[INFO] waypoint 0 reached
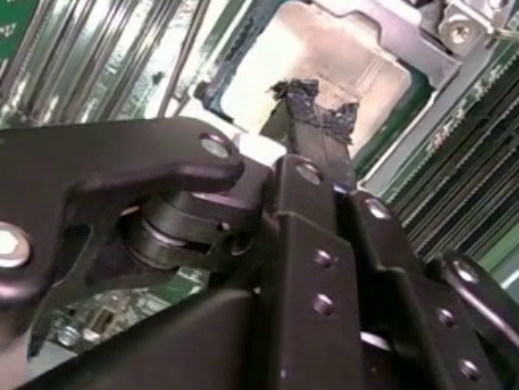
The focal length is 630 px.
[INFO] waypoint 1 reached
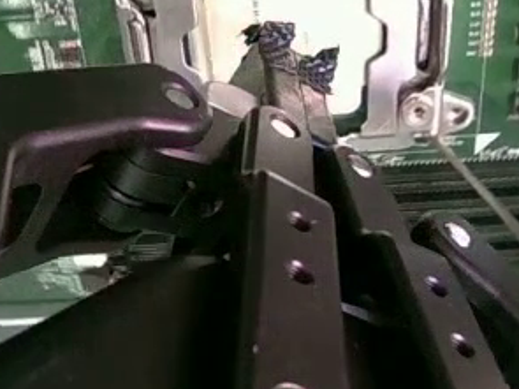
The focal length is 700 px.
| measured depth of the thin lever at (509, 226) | 21.3 cm |
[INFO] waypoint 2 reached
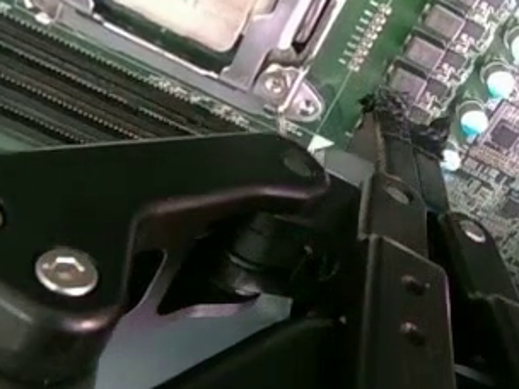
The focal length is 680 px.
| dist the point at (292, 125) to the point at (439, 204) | 8.9 cm |
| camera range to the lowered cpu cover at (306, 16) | 18.8 cm |
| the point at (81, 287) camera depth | 7.2 cm |
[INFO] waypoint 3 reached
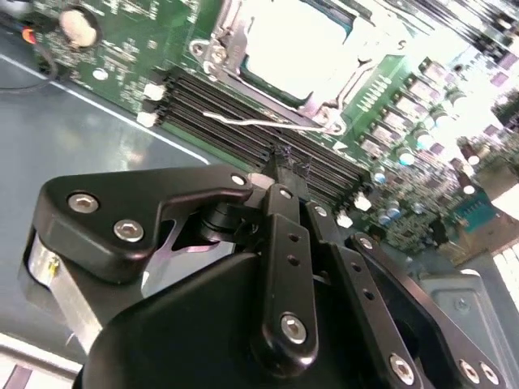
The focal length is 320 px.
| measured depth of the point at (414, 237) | 24.3 cm |
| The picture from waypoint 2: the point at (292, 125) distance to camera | 21.2 cm |
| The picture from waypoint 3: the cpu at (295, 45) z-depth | 16.5 cm |
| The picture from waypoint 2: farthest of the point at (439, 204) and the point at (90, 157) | the point at (439, 204) |
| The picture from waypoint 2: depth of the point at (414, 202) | 12.1 cm |
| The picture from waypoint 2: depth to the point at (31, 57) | 21.3 cm |
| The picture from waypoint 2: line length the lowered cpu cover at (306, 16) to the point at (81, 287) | 13.3 cm |
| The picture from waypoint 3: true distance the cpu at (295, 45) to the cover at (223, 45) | 3.9 cm |
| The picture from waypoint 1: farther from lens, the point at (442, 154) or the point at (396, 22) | the point at (442, 154) |
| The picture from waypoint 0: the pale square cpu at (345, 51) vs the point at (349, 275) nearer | the point at (349, 275) |
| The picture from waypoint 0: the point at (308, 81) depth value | 17.4 cm |
